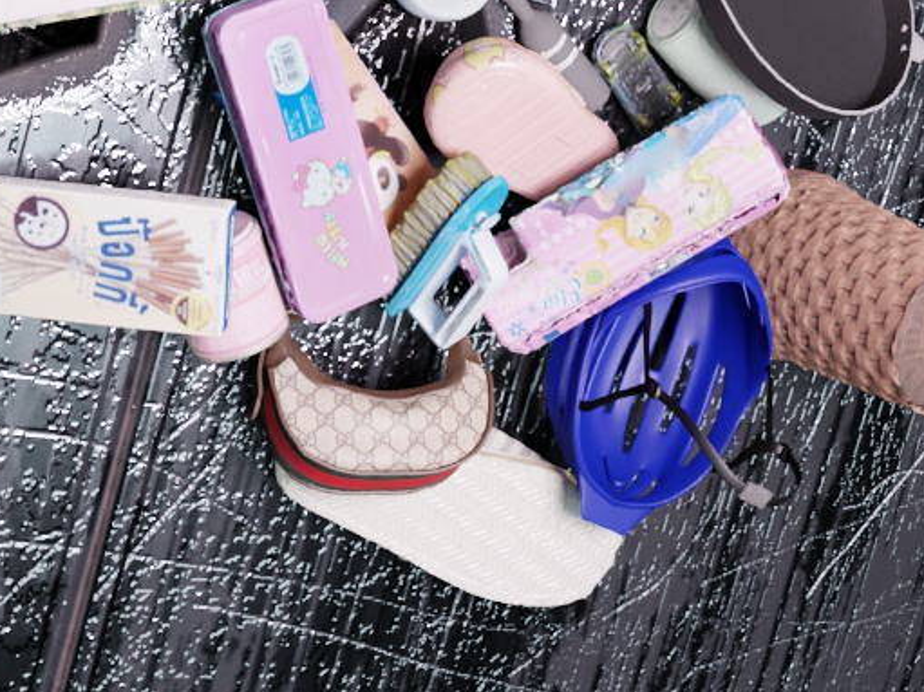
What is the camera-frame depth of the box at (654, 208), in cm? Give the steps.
Opposite edges: (484, 318), (773, 148)
True size across the line of sight: about 22.9 cm
Size in pixels = sqrt((773 - 484)^2 + (318 - 148)^2) = 335 px
Focal length: about 1660 px
Distance = focal length * true size / size in pixels = 1660 * 22.9 / 335 = 113.5 cm
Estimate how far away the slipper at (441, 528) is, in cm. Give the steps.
Opposite edges: (280, 465), (552, 606)
True size across the line of sight: about 21.8 cm
Size in pixels = sqrt((552 - 280)^2 + (606 - 465)^2) = 306 px
Distance = focal length * true size / size in pixels = 1660 * 21.8 / 306 = 118.3 cm
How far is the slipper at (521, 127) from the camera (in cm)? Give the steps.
Opposite edges: (448, 54), (569, 182)
True size across the line of sight: about 12.0 cm
Size in pixels = sqrt((569 - 448)^2 + (182 - 54)^2) = 176 px
Distance = focal length * true size / size in pixels = 1660 * 12.0 / 176 = 113.2 cm
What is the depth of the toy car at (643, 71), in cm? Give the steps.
Opposite edges: (603, 32), (668, 123)
True size across the line of sight: about 8.1 cm
Size in pixels = sqrt((668 - 603)^2 + (123 - 32)^2) = 112 px
Distance = focal length * true size / size in pixels = 1660 * 8.1 / 112 = 120.1 cm
